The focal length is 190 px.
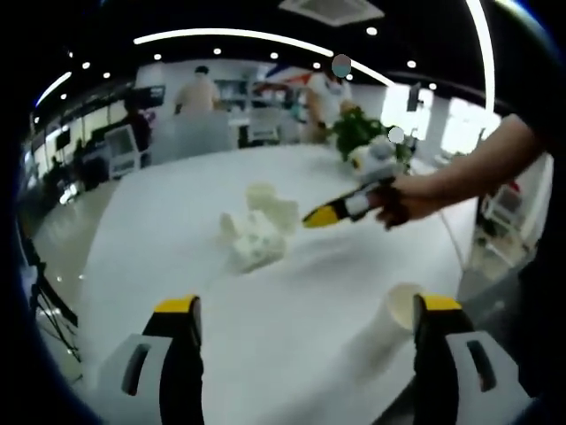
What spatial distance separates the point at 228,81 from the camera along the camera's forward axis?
3.627 m

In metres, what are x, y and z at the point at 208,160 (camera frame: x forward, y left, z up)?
(0.843, 0.486, 0.292)

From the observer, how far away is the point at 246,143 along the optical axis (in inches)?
104.26

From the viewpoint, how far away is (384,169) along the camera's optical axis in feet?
0.964

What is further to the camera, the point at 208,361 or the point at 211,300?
the point at 211,300

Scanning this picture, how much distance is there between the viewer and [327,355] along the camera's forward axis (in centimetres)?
20.7

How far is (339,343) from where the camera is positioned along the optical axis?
0.736ft

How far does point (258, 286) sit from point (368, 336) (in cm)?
19.6

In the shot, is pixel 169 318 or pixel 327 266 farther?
pixel 327 266

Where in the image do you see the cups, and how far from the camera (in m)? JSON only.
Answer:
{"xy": [258, 232], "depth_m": 0.321}

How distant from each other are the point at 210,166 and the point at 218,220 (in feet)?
1.566

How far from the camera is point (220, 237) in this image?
385mm

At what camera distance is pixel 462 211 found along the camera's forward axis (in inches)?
27.65

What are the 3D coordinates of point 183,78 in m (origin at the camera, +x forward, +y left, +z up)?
(2.343, 2.351, 2.730)

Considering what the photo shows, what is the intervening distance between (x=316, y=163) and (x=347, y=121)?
0.288 m

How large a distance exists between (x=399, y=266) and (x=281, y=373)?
31.6cm

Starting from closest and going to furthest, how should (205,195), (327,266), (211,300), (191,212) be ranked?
(211,300) → (327,266) → (191,212) → (205,195)

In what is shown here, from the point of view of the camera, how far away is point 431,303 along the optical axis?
3.15 inches
